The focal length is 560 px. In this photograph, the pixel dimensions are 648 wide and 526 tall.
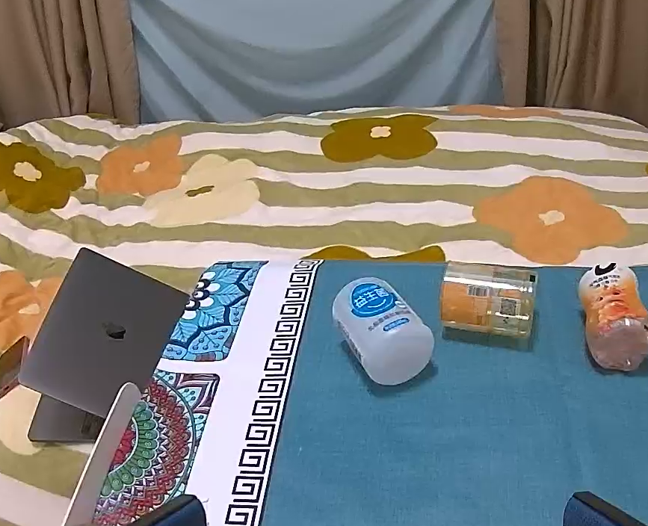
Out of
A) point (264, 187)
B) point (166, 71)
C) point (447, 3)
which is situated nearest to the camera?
point (264, 187)

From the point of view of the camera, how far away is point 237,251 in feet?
3.307

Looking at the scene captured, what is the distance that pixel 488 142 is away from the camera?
4.032ft

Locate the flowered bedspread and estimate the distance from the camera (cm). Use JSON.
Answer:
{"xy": [321, 189], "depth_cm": 114.1}

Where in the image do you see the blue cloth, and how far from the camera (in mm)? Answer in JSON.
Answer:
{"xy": [433, 474], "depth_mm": 375}

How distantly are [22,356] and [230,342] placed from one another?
530mm

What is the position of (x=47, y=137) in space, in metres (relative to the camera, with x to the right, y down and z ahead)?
(-0.784, -0.385, 1.426)

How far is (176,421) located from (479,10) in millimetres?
1562

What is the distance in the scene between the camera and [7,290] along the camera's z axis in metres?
0.984

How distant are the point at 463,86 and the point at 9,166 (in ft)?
4.395

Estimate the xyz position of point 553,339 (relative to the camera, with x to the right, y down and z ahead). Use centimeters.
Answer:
(20.7, 6.5, 47.1)

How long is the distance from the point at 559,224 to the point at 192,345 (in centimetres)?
72.5

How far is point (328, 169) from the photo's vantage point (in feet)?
3.937

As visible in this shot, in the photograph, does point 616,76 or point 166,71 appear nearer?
point 616,76

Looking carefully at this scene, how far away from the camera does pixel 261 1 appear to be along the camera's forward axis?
1582 millimetres

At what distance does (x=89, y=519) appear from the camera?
358mm

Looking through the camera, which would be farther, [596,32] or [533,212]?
[596,32]

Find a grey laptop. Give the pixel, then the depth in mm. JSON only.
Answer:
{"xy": [96, 347], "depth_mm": 738}

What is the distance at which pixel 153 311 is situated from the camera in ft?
2.801

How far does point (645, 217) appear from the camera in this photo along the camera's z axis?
95.5 centimetres
